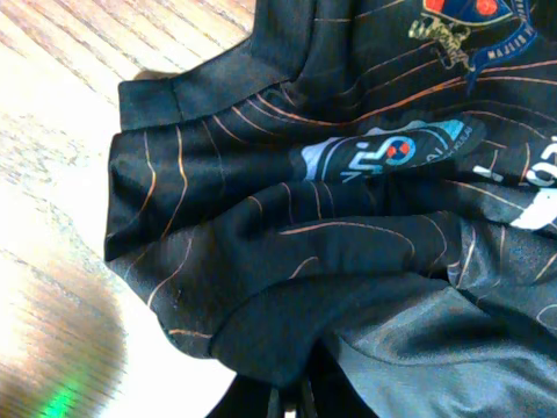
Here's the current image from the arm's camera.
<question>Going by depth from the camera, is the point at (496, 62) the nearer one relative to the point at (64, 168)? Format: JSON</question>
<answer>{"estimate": true}</answer>
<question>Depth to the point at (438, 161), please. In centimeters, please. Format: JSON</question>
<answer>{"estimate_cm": 12.5}</answer>
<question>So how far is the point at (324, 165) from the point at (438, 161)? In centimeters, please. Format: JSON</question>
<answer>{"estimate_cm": 3.9}</answer>
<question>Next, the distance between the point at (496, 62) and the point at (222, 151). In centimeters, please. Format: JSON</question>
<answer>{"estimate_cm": 9.2}</answer>
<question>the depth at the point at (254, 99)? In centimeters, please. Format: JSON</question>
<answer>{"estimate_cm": 12.3}</answer>
